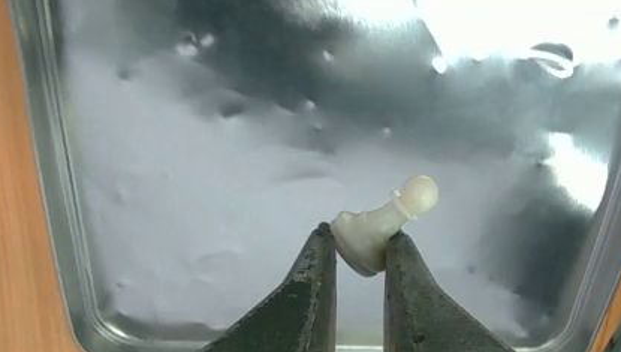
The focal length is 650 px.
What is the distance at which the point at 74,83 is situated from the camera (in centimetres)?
19.2

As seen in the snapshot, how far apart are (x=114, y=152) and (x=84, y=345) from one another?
0.266 feet

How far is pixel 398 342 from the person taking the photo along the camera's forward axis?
10.4 cm

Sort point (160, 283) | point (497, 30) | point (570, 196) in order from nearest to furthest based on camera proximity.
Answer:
point (497, 30) < point (570, 196) < point (160, 283)

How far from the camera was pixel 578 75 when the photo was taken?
0.610 feet

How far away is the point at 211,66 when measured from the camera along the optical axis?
18.8 centimetres

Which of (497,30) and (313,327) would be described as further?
(497,30)

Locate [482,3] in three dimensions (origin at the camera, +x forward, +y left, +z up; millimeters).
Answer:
(176, -48, 48)

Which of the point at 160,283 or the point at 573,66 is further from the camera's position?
the point at 160,283

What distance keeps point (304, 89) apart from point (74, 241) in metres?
0.095

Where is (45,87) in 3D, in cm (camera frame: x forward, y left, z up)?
(19.2, 7.5, 2.5)

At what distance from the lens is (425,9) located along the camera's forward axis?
0.178 meters

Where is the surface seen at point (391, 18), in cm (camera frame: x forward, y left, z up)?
(17.9, -2.3, 4.4)

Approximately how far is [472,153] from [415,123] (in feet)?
0.071

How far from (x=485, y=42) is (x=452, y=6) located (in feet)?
0.048

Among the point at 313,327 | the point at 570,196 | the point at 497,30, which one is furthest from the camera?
the point at 570,196

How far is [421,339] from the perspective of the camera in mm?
87

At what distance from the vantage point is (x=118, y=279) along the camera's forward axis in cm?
23.1

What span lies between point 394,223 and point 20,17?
11.8 centimetres

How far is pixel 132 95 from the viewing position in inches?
7.63

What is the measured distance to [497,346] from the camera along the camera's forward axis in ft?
0.273

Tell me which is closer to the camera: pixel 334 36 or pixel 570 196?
pixel 334 36

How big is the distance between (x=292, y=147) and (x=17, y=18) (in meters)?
0.084
